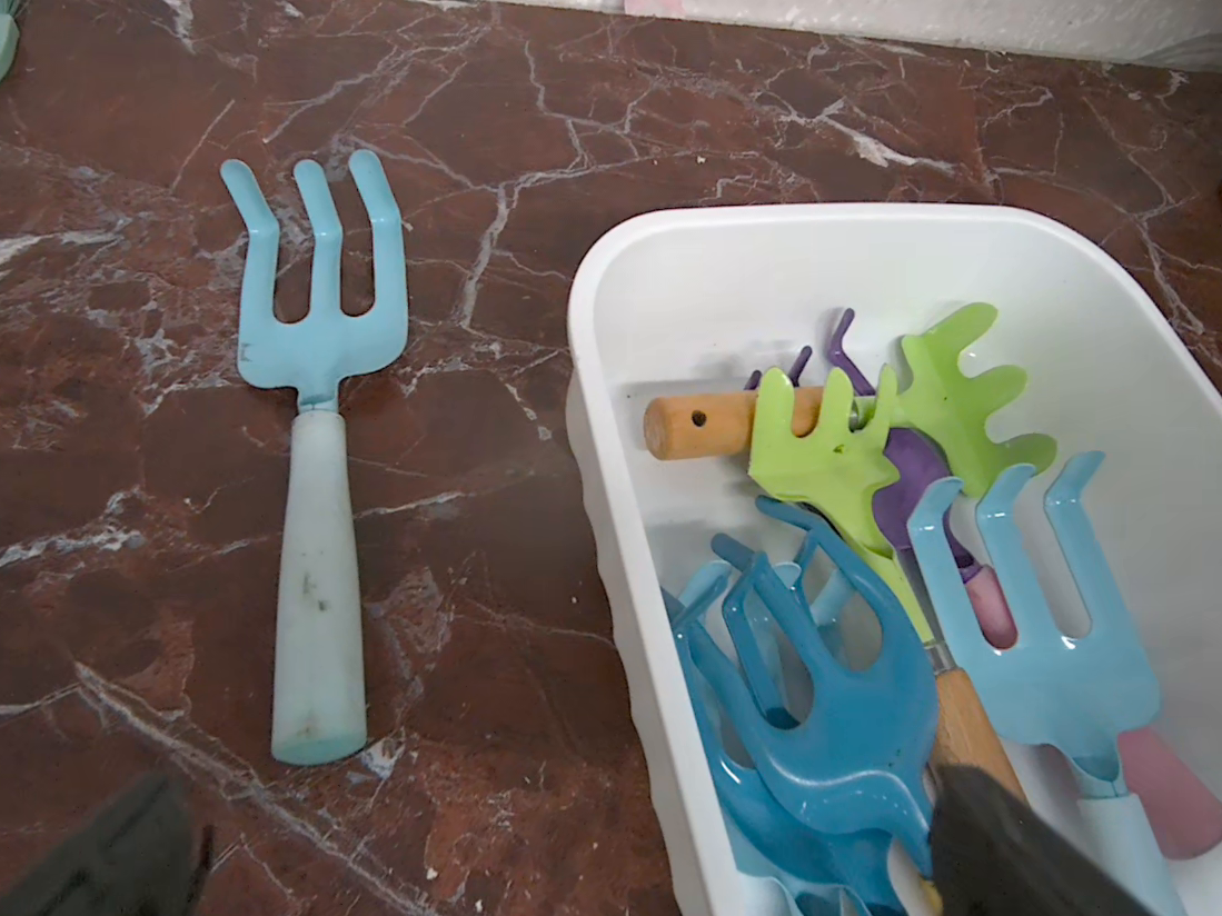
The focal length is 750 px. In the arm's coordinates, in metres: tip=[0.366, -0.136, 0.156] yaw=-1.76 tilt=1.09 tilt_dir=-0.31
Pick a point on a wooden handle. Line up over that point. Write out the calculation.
Wooden handle: pixel (691, 424)
Spot straight below the gripper: (444, 879)
Offset right in the picture: about 0.077 m
Offset up in the picture: about 0.131 m
Picture right, in the arm's axes = (cos(yaw), sin(yaw)) = (cos(-1.76), sin(-1.76)) = (-0.188, -0.982)
Picture up, in the arm's axes = (-sin(yaw), cos(yaw)) = (0.982, -0.188)
Move = offset right * picture right + offset up * picture up = 0.077 * (-0.188, -0.982) + 0.131 * (0.982, -0.188) = (0.114, -0.100) m
Target = tip + move = (0.366, -0.136) + (0.114, -0.100) = (0.480, -0.236) m
Distance to move = sqrt(0.114^2 + (-0.100)^2) = 0.152 m
Lined up before moving (within 0.02 m)? 0.152 >= 0.02, so no
